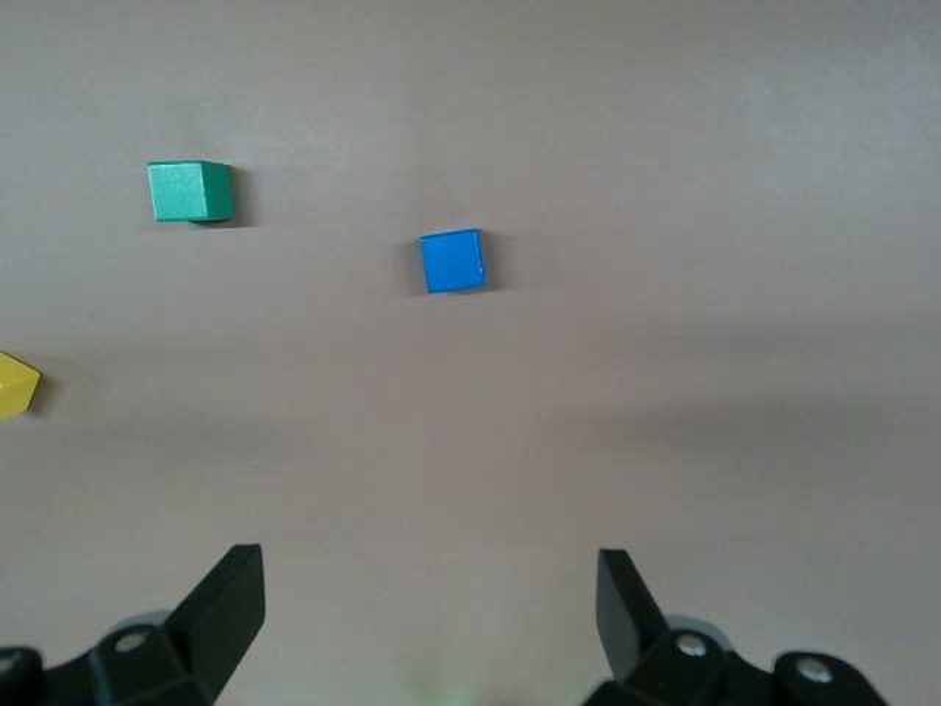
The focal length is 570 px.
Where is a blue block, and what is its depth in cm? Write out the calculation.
Pixel: (450, 262)
Edges: (422, 267), (486, 257)
Apparent size = sqrt((486 - 422)**2 + (267 - 257)**2) = 65 px
Real size ~ 5.7 cm
Depth = focal length * real size / apparent size = 570 * 5.7 / 65 = 50.0 cm
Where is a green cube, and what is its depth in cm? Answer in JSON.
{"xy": [190, 191], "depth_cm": 48.7}
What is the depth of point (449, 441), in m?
0.586
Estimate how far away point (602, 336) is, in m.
0.552
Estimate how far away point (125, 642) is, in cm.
10.6
